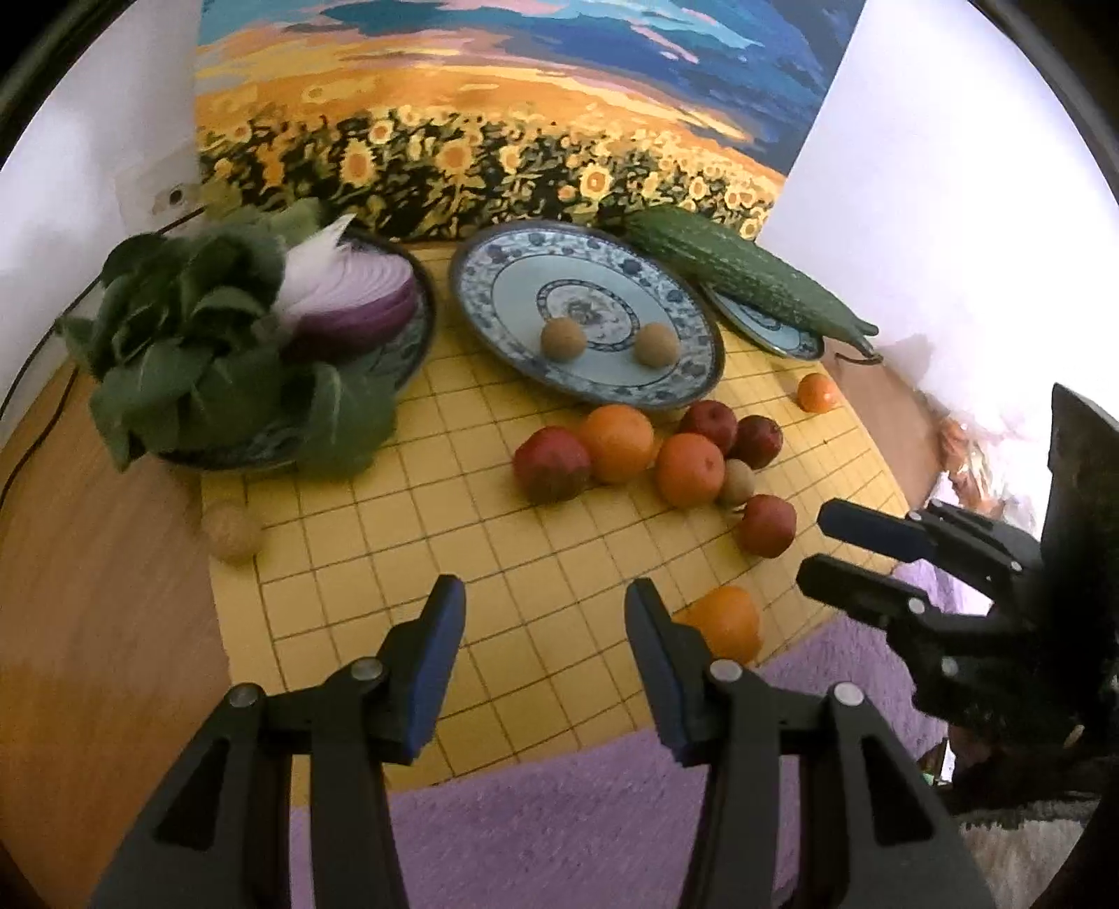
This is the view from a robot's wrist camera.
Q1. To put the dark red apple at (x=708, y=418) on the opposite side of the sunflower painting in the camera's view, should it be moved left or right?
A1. Left

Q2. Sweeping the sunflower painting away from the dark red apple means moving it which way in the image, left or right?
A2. Left

